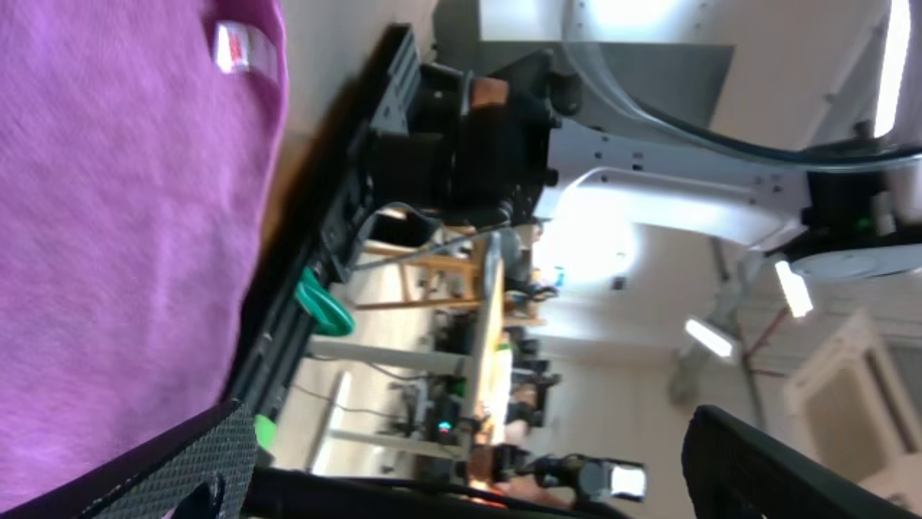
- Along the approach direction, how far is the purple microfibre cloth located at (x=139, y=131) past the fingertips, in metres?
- 0.131 metres
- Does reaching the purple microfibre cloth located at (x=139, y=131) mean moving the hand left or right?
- left
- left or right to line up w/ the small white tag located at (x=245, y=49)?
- left
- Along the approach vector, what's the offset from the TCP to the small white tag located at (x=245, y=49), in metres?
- 0.207 metres
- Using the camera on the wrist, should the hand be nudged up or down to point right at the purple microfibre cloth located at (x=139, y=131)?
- up
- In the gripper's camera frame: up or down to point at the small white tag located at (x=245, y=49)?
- up
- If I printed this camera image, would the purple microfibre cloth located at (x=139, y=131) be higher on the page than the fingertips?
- yes
